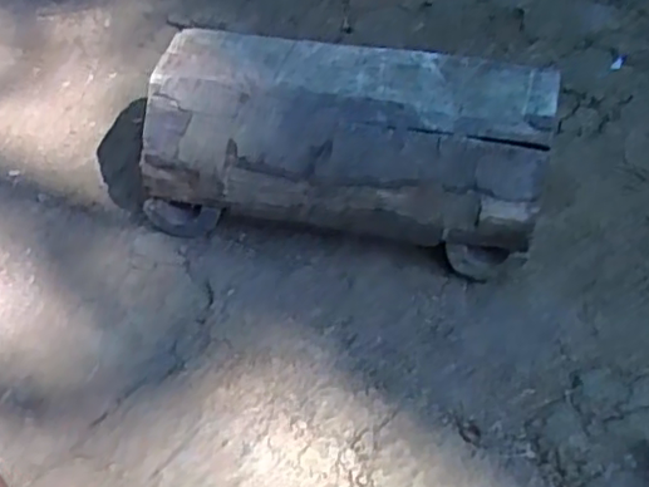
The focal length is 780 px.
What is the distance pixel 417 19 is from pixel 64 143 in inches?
15.10

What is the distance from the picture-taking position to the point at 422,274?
568 mm

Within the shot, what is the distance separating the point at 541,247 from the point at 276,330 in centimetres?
21.3

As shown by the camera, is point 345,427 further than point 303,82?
No

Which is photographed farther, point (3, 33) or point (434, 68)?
point (3, 33)

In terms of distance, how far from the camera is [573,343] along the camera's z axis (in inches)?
20.90

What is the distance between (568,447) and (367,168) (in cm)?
21.7

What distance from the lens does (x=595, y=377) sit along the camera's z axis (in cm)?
51.5

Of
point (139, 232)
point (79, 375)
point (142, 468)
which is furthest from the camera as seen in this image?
point (139, 232)

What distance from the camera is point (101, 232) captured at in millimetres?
620

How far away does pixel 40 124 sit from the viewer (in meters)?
0.722

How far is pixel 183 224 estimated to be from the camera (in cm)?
59.5

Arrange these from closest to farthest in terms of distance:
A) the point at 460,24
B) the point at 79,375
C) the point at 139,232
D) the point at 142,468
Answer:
the point at 142,468
the point at 79,375
the point at 139,232
the point at 460,24

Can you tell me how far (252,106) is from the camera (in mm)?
540

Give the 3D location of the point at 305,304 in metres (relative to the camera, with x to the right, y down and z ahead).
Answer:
(-0.014, 0.043, 0.556)

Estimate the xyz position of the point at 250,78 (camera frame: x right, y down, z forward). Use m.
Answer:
(-0.051, -0.115, 0.540)

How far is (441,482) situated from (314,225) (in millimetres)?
221

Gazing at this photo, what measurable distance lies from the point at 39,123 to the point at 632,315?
53.7 cm

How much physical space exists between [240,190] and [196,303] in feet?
0.287

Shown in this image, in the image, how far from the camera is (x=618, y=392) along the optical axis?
506mm

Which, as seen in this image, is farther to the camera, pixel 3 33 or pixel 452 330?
pixel 3 33

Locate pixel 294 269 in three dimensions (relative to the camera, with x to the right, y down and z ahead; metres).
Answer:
(-0.023, 0.019, 0.580)

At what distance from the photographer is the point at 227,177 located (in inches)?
21.93
